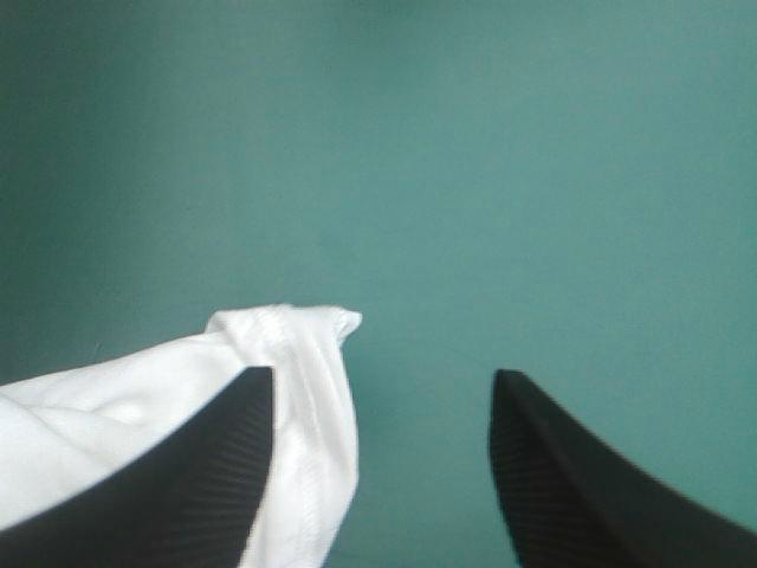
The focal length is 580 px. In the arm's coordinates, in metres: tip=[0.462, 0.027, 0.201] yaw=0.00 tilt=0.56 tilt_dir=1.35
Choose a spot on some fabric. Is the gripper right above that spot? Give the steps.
Fabric: at (75, 425)
Where the gripper would land: (341, 390)
Offset right in the image ≈ -0.087 m
Offset up in the image ≈ -0.012 m
Image right, in the arm's axes = (cos(yaw), sin(yaw)) = (cos(0.00), sin(0.00)) = (1.000, 0.000)
Image up, in the arm's axes = (-sin(yaw), cos(yaw)) = (0.000, 1.000)
Move = offset right * image right + offset up * image up = -0.087 * (1.000, 0.000) + (-0.012) * (0.000, 1.000) = (-0.087, -0.012) m
New position = tip + move = (0.462, 0.027) + (-0.087, -0.012) = (0.375, 0.015) m
Distance to move = sqrt((-0.087)^2 + (-0.012)^2) = 0.088 m
Lined up (within 0.02 m)? 0.088 >= 0.02, so no
